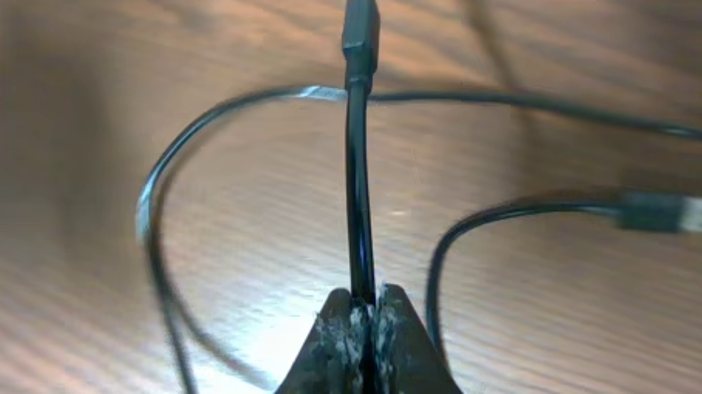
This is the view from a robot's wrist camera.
(1) What depth does the camera see point (31, 339) at?
Solution: 9.7 inches.
(2) Calculate the distance from point (64, 368) to point (385, 23).
Solution: 8.6 inches.
(3) Which is the closer of the two, point (104, 283) or point (526, 91)?
Solution: Point (526, 91).
